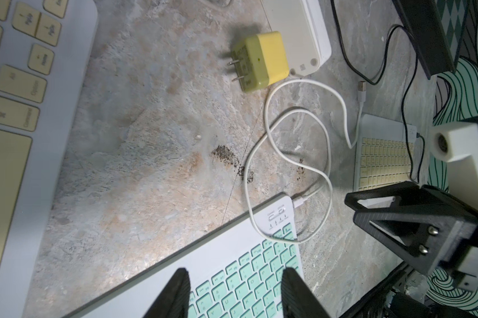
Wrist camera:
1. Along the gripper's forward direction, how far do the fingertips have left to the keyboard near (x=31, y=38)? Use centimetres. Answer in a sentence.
The along-axis distance from the fingertips to the keyboard near (x=31, y=38) works out to 7.3 cm.
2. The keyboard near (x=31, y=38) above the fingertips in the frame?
Yes.
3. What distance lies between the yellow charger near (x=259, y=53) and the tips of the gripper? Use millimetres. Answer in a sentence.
The yellow charger near (x=259, y=53) lies roughly 166 mm from the fingertips.
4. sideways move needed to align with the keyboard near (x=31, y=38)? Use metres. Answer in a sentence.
Measured left/right from the fingertips, the keyboard near (x=31, y=38) sits 0.122 m to the left.
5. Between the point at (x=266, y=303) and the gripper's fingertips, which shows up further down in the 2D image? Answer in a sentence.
The point at (x=266, y=303) is further down in the 2D image.
